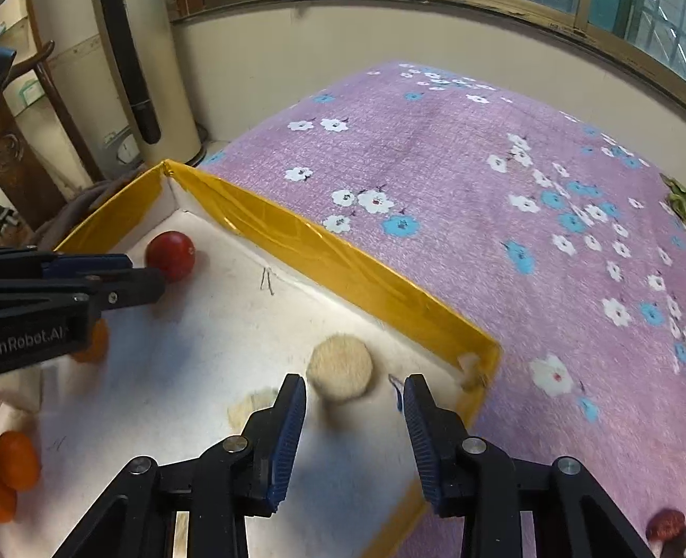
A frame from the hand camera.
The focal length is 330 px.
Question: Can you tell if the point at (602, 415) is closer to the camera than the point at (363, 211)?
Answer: Yep.

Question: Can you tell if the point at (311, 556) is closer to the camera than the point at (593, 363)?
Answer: Yep.

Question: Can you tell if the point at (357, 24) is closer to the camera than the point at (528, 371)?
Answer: Nope.

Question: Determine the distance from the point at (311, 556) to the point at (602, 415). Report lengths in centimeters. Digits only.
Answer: 16.2

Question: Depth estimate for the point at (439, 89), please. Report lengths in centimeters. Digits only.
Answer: 34.1

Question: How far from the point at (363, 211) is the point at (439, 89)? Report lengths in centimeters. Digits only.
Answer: 24.8

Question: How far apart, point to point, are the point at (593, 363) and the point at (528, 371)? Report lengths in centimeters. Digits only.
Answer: 4.9

